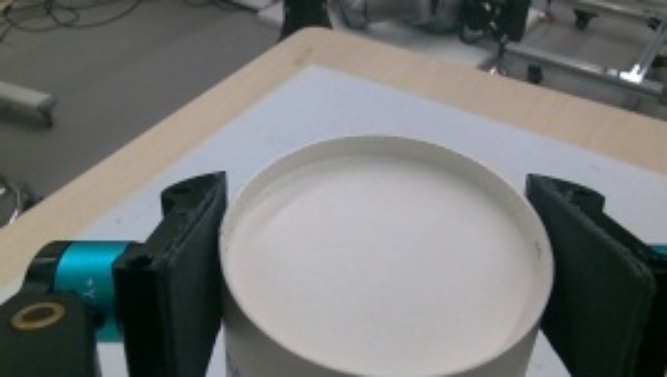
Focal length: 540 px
Measure how far the upturned cup near (385,321) and the spot at pixel (301,83) are from each other. I need it in centimetres. Leave out the unit.

46.6

Based on this photo, what's the distance between the spot at pixel (340,306) and the spot at pixel (353,207)? I need it in centimetres. Leave out the unit.

2.2

What is the depth value of the upturned cup near (385,321)? I need it in centimetres. Leave out the unit.

7.8

Who's closer to the camera, the spot at pixel (301,83) or the spot at pixel (224,63)?

spot at pixel (301,83)

Find out if the spot at pixel (512,26) is farther than 91 centimetres from the camera

yes

Estimate depth: the spot at pixel (130,110). I need it in centimetres. Leave out the unit.

162.9

In this picture, how far from the camera is the spot at pixel (353,207)? I need it in centimetres. Leave out the unit.

9.7

